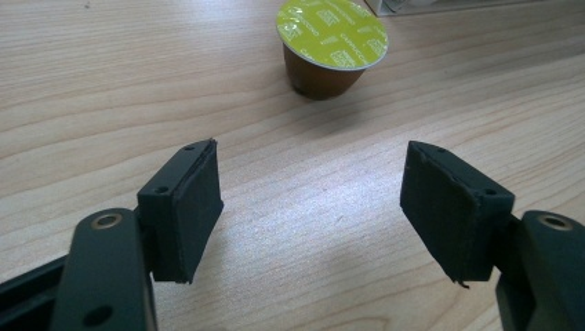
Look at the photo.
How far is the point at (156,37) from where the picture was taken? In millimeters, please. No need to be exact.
Looks like 168 millimeters.
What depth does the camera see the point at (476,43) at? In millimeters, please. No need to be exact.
Its depth is about 216 millimeters.
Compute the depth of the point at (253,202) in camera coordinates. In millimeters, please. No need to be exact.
It's roughly 128 millimeters from the lens.
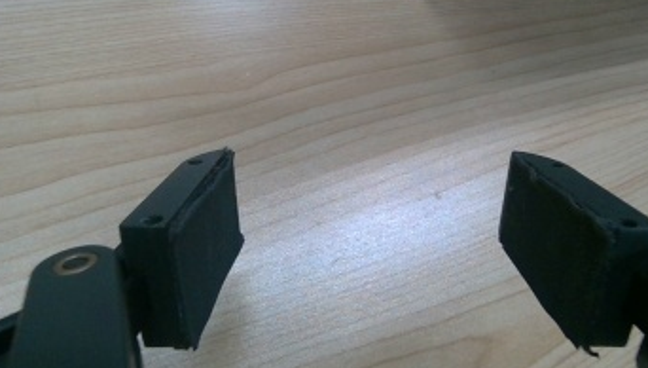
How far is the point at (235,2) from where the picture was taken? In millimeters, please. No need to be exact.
Looks like 196 millimeters.
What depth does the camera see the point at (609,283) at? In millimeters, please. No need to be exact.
Its depth is about 70 millimeters.
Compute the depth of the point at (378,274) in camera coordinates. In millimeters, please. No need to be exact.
It's roughly 139 millimeters from the lens.
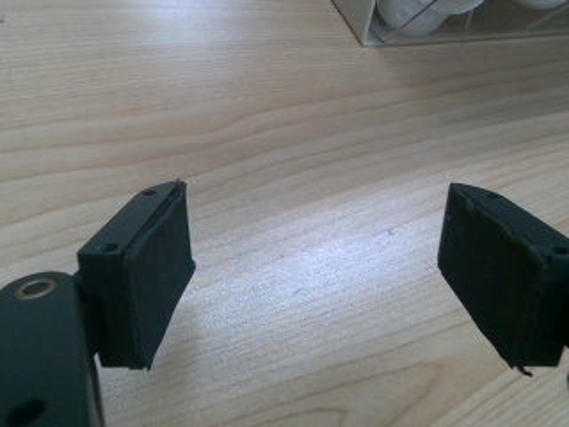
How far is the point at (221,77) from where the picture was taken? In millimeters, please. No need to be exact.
Looks like 191 millimeters.
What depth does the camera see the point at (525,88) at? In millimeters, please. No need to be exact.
Its depth is about 239 millimeters.
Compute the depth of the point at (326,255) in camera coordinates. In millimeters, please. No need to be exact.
It's roughly 151 millimeters from the lens.
